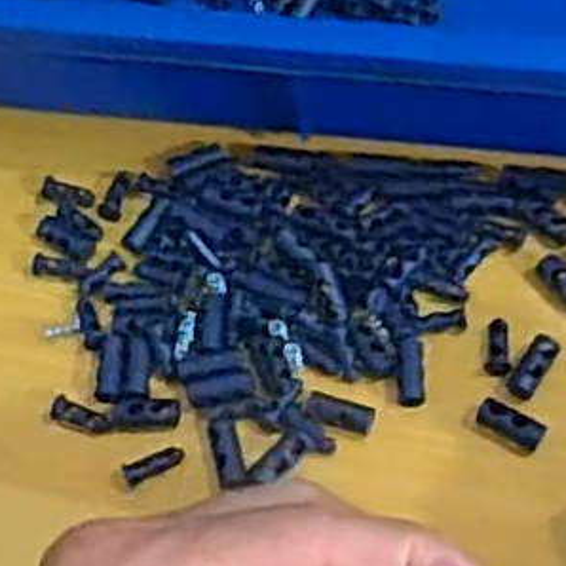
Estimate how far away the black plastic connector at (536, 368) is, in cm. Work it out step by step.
Edge pixels: (550, 336), (512, 397)
Physical size ≈ 2.0 cm
Apparent size = √((550 − 512)² + (397 − 336)²) = 72 px
Focal length ≈ 1160 px
Depth = focal length × physical size ÷ apparent size = 1160 × 2.0 ÷ 72 = 32.2 cm
